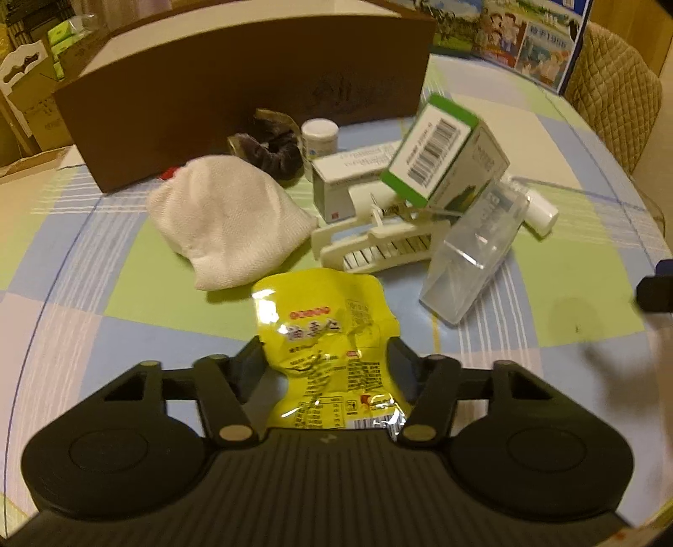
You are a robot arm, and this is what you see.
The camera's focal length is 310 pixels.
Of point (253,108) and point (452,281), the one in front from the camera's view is point (452,281).
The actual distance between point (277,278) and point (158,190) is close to 3.4 inches.
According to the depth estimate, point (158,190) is 6.1 inches from the camera.
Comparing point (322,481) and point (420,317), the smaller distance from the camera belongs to point (322,481).
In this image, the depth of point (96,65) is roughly 8.2 inches.
